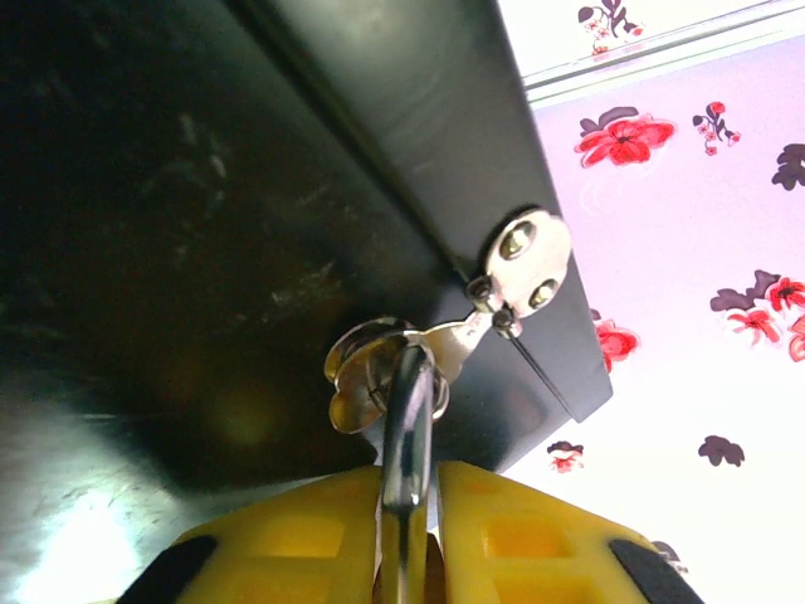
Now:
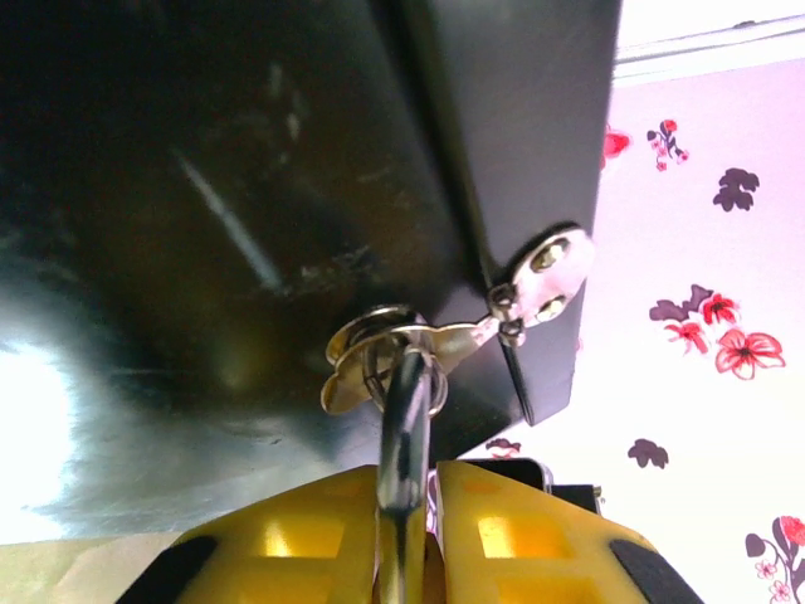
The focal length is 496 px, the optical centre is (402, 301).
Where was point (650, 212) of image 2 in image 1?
[703, 199]
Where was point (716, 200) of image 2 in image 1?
[775, 180]
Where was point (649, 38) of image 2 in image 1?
[685, 22]
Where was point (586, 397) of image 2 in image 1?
[649, 394]
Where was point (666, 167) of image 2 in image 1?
[716, 151]
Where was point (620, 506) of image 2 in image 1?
[694, 509]
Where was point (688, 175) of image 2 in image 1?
[742, 157]
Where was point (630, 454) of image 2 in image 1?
[701, 453]
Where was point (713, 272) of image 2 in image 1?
[779, 255]
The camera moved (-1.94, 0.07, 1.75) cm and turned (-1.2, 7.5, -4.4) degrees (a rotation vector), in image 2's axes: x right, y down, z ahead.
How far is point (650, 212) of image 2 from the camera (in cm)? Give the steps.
Same point in image 1: (703, 199)
Lens distortion: small
With the camera's turn undone = (703, 199) rotated by (1.2, -7.5, 4.4) degrees = (628, 215)
Shift in x = 628 - 650 = -22 px
Pixels from centre = 628 - 402 = 226 px
Depth = (focal length * move right - pixels from centre * move ahead) / shift = (496 * (-1.94) - 226 * 1.75) / (-22) = (-962.24 - 395.5) / (-22) = -1357.74 / (-22) = 61.7 cm
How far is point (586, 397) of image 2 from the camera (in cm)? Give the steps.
Same point in image 1: (649, 394)
Lens distortion: small
With the camera's turn undone = (649, 394) rotated by (1.2, -7.5, 4.4) degrees = (565, 394)
Shift in x = 565 - 586 = -21 px
Pixels from centre = 565 - 402 = 163 px
Depth = (focal length * move right - pixels from centre * move ahead) / shift = (496 * (-1.94) - 163 * 1.75) / (-21) = (-962.24 - 285.25) / (-21) = -1247.49 / (-21) = 59.4 cm
